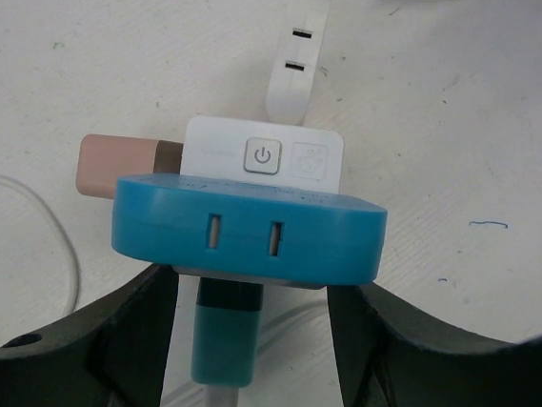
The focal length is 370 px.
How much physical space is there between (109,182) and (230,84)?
0.343 ft

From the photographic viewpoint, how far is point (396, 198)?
216 mm

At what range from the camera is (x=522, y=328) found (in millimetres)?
211

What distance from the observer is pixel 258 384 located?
199mm

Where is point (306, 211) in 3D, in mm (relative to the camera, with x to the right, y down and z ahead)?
(8, 2, 86)

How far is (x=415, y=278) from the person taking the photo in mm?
211

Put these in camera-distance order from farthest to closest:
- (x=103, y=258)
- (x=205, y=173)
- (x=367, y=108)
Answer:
(x=367, y=108)
(x=103, y=258)
(x=205, y=173)

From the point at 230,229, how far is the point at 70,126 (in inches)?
6.72

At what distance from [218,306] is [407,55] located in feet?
0.63

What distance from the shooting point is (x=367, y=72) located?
22.5cm

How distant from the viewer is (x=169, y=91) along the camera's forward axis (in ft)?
0.71

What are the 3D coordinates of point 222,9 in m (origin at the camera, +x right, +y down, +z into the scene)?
(-0.030, -0.120, 0.225)

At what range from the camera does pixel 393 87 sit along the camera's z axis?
0.23 m

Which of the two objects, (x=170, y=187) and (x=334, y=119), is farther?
(x=334, y=119)

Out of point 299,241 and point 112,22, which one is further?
point 112,22

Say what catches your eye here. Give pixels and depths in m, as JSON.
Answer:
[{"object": "teal plug", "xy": [224, 334], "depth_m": 0.137}, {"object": "socket", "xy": [261, 156], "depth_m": 0.132}, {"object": "flat blue plug", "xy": [250, 237], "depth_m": 0.086}, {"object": "pink plug", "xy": [108, 164], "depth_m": 0.146}, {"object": "white plug", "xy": [298, 56], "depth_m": 0.136}]

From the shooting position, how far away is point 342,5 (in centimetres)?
23.0

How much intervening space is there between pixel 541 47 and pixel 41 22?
12.31 inches
